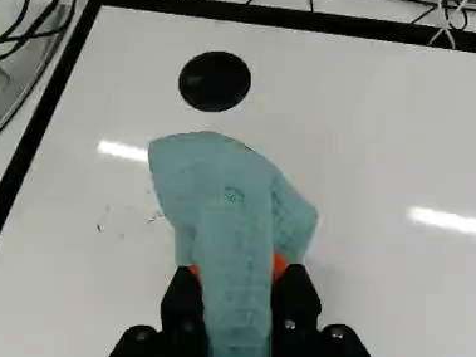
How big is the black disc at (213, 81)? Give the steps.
Real size ~ 8.9 cm
Edges: (178, 81), (250, 81)
Size in the image = 250 - 178 = 72 px
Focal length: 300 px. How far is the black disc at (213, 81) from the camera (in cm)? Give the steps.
Distance = focal length * real size / size in the image = 300 * 8.9 / 72 = 37.1 cm
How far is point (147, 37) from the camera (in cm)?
39.3
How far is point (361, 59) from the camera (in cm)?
36.6
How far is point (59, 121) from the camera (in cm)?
36.1
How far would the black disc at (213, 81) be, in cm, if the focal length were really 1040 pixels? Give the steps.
Distance = focal length * real size / size in the image = 1040 * 8.9 / 72 = 128.6 cm
